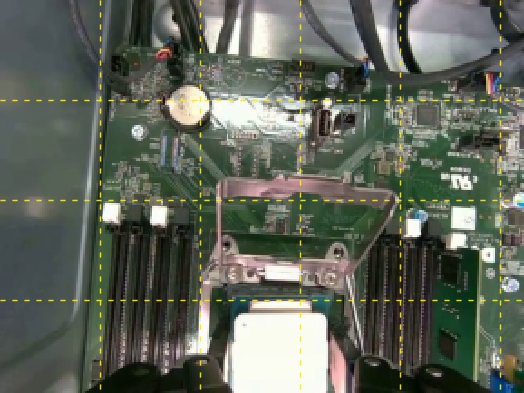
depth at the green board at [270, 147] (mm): 165
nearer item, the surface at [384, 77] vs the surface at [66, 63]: surface at [66, 63]
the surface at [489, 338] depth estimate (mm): 168
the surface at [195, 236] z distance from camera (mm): 160
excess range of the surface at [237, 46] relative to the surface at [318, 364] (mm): 36
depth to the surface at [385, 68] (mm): 146
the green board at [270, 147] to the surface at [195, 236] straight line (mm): 58
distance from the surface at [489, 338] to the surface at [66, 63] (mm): 236
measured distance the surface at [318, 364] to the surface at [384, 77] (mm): 136
